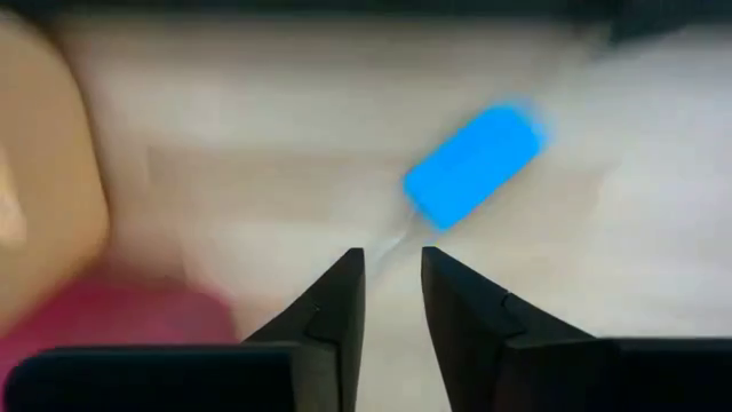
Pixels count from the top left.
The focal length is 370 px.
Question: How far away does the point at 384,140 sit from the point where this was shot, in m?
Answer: 0.174 m

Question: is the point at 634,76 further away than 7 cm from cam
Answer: yes

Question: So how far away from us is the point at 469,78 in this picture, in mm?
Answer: 161 mm

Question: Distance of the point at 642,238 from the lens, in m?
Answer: 0.172 m

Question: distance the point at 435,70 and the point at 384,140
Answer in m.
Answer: 0.037 m

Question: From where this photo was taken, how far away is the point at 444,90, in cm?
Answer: 16.4 cm

